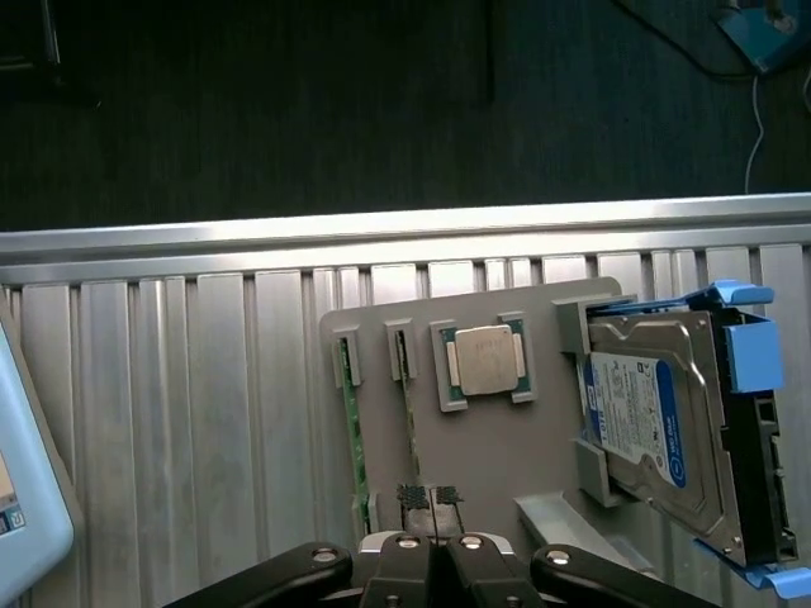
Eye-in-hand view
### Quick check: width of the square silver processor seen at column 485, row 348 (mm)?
roughly 37 mm

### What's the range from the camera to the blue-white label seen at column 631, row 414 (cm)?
It's roughly 26.4 cm from the lens.

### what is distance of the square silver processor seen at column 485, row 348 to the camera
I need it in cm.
Roughly 32.5 cm.

